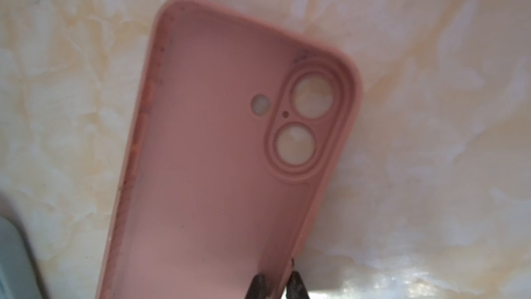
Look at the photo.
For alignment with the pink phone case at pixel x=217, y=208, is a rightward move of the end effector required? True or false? False.
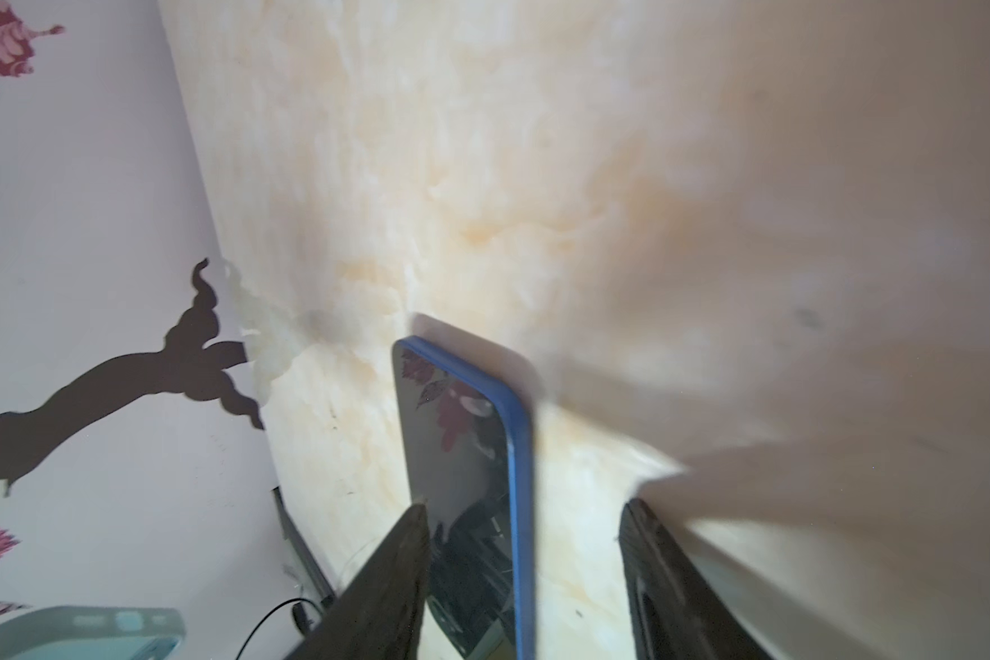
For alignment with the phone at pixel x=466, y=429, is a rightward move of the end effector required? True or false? False.
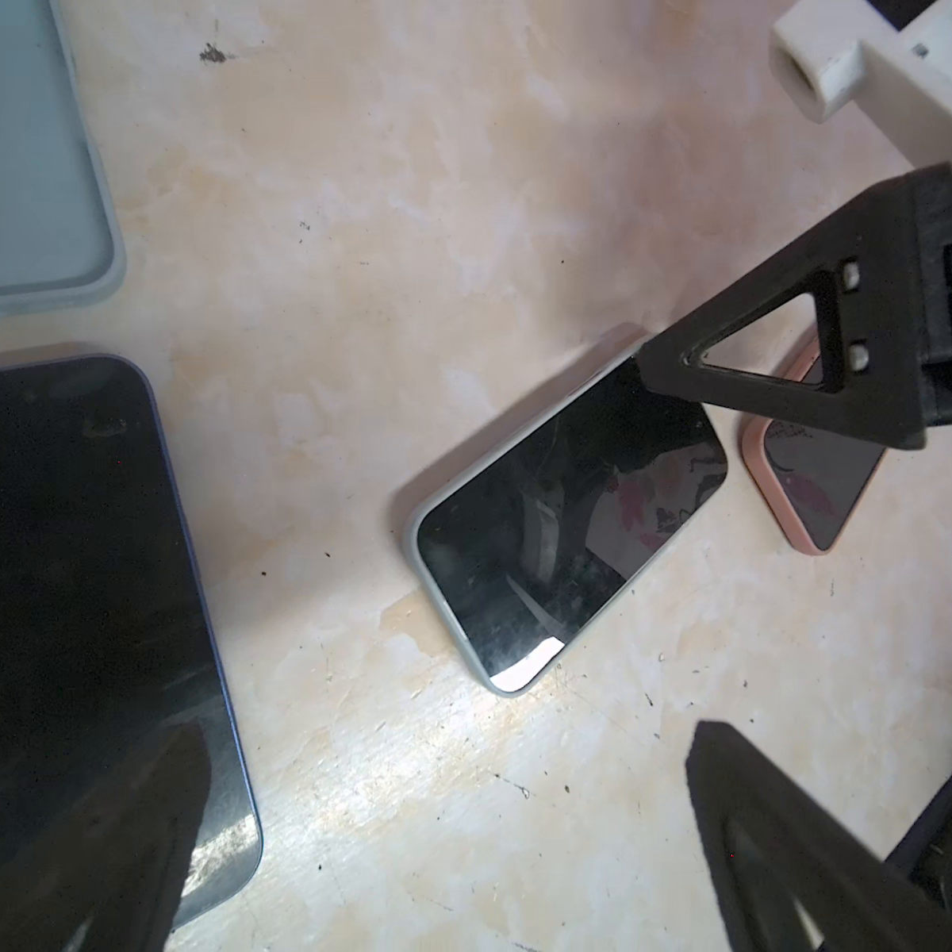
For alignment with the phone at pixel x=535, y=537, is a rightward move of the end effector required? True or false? True.
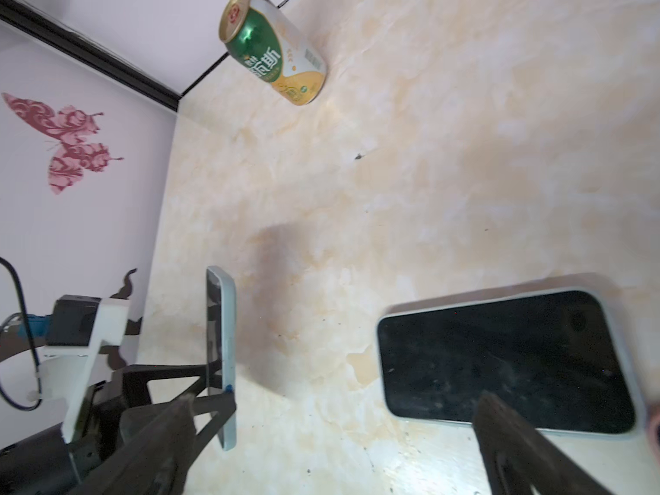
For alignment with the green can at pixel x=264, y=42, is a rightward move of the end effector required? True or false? False.
